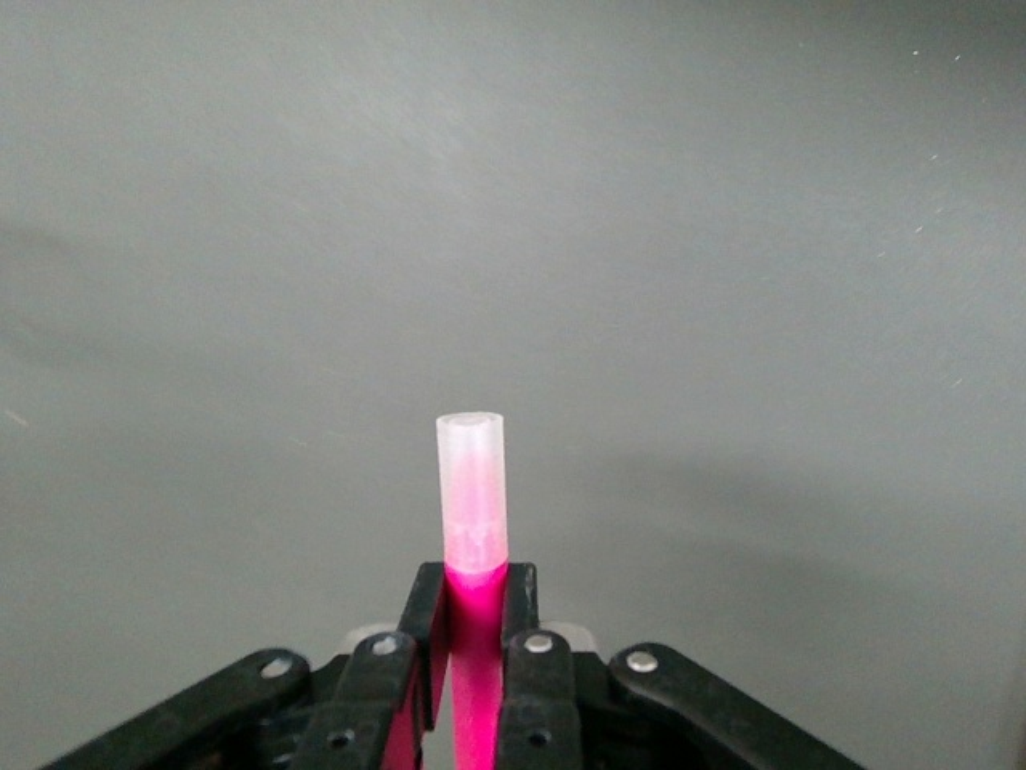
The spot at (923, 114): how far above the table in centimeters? 0.0cm.
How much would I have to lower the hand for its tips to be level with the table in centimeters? 24.6cm.
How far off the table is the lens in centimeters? 39.5cm.
